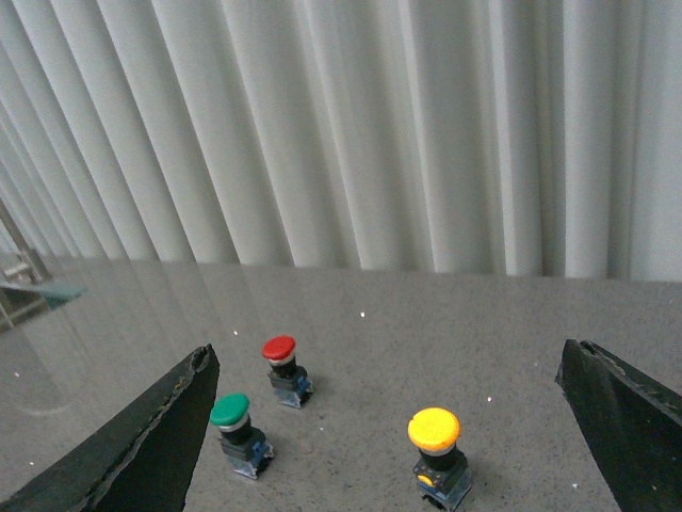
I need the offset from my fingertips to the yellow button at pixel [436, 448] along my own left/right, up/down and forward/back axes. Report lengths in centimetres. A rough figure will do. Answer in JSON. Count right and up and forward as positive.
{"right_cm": 6, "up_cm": -20, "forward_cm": 12}
